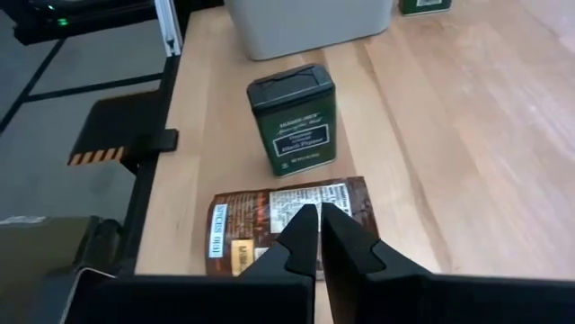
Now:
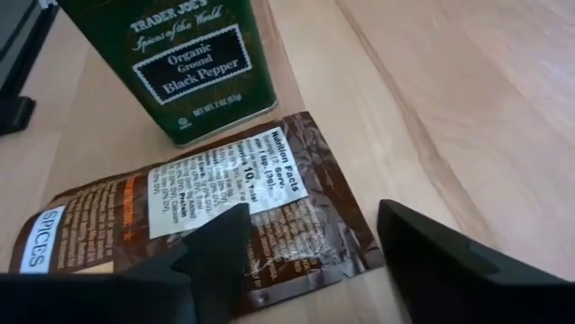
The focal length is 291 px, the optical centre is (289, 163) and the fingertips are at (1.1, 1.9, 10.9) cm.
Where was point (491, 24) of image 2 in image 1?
[473, 123]
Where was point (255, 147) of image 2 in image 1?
[329, 193]
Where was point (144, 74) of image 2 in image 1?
[276, 143]
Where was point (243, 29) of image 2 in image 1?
[330, 126]
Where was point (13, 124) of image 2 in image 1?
[170, 147]
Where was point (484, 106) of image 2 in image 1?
[457, 178]
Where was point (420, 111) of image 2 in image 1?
[421, 175]
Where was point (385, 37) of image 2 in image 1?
[407, 125]
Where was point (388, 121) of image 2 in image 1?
[401, 180]
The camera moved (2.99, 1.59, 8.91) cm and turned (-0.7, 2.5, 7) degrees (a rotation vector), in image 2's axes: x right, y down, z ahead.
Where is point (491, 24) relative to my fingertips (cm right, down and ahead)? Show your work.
Match in image 1: (473, 123)
Lens distortion: small
Corrected for the turn = (473, 123) rotated by (0.7, -2.5, -7) degrees = (450, 100)
Shift in y = 100 − 24 = 76 px
Pixels from centre = 100 − 163 = -63 px
Depth = (focal length × move down − pixels from centre × move ahead) / shift = (291 × 1.59 − (-63) × 8.91) / 76 = (462.69 − (-561.33)) / 76 = 1024.02 / 76 = 13.5 cm
Right of the camera = (x − centre x) × depth / focal length = (491 − 289) × 13.5 / 291 = 9.4 cm
Down from the camera = (y − centre y) × depth / focal length = (24 − 163) × 13.5 / 291 = -6.4 cm
From the fingertips = (right, down, depth) − fingertips = (9.4, -6.4, 13.5) − (1.1, 1.9, 10.9) = (8.3, -8.3, 2.6) cm
Would closing now pinch that exact spot? no
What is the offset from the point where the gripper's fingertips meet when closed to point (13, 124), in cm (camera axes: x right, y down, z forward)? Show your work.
Match in image 1: (170, 147)
Lens distortion: small
Corrected for the turn = (170, 147) rotated by (0.7, -2.5, -7) degrees = (154, 159)
Shift in x = 154 − 13 = 141 px
Pixels from centre = 154 − 289 = -135 px
Depth = (focal length × move right − pixels from centre × move ahead) / shift = (291 × 2.99 − (-135) × 8.91) / 141 = (870.09 − (-1202.85)) / 141 = 2072.94 / 141 = 14.7 cm
Right of the camera ≈ -14.1 cm
Down from the camera ≈ -2.0 cm
From the fingertips = (right, down, depth) − fingertips = (-14.1, -2.0, 14.7) − (1.1, 1.9, 10.9) = (-15.2, -3.9, 3.8) cm
Would closing now pinch that exact spot? no
